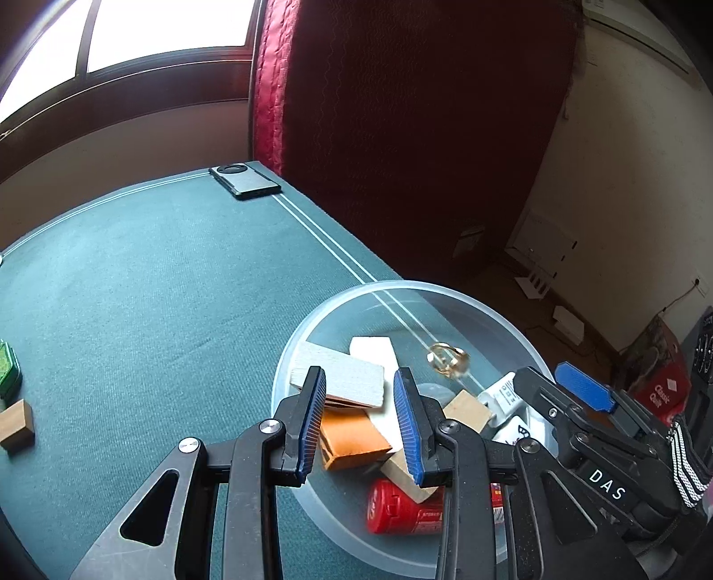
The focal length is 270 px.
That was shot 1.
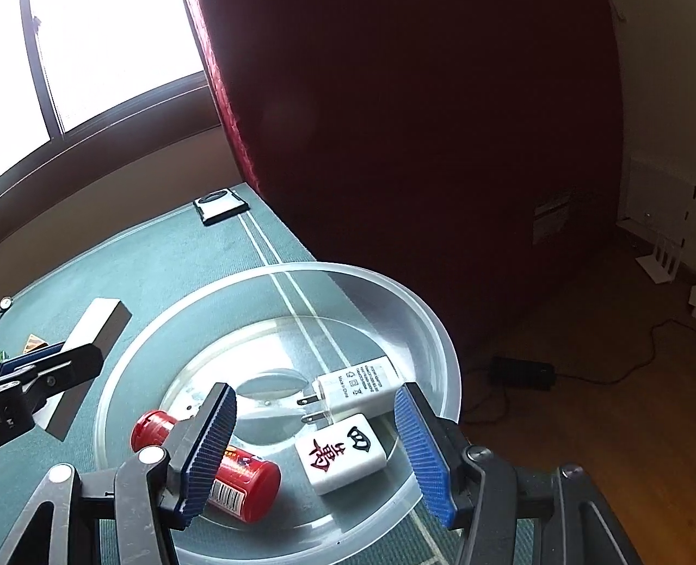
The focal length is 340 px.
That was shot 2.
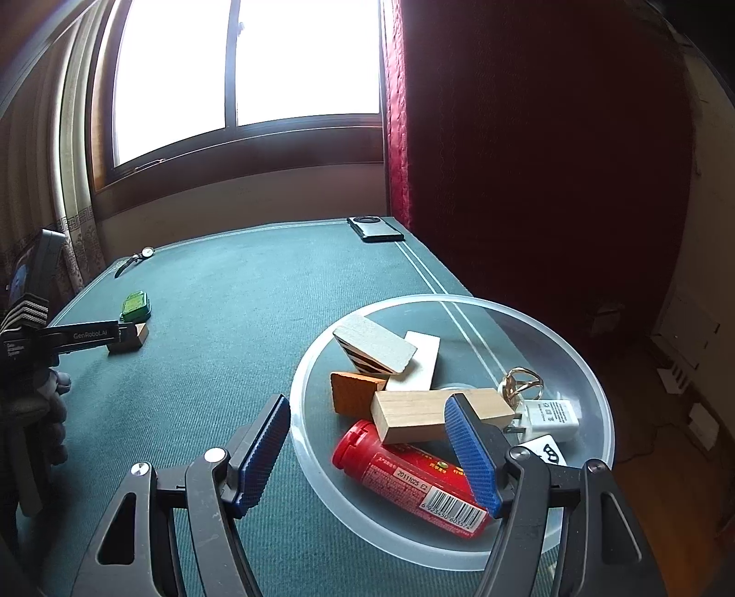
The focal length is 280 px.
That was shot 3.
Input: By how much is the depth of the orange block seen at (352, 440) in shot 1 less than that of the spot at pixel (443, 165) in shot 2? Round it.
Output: 0.59 m.
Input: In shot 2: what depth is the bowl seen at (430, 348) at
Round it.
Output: Approximately 0.18 m.
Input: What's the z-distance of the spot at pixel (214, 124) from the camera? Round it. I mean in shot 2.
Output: Approximately 0.71 m.
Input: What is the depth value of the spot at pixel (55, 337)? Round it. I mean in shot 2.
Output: Approximately 0.30 m.
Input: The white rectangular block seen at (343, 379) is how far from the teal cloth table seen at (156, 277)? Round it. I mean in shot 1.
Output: Approximately 0.21 m.
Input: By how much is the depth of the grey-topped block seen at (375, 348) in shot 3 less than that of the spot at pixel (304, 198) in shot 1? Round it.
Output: 0.19 m.
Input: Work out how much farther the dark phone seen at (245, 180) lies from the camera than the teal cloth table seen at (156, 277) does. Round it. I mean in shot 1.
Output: Approximately 0.17 m.
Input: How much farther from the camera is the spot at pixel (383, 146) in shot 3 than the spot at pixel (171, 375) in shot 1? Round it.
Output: 0.53 m.
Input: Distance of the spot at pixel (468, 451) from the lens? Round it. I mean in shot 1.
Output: Approximately 0.07 m.
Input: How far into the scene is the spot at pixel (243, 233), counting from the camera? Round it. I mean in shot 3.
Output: Approximately 0.57 m.
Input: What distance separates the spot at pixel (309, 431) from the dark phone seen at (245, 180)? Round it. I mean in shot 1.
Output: Approximately 0.43 m.
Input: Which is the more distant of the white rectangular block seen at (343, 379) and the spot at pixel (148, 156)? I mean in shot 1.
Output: The spot at pixel (148, 156).
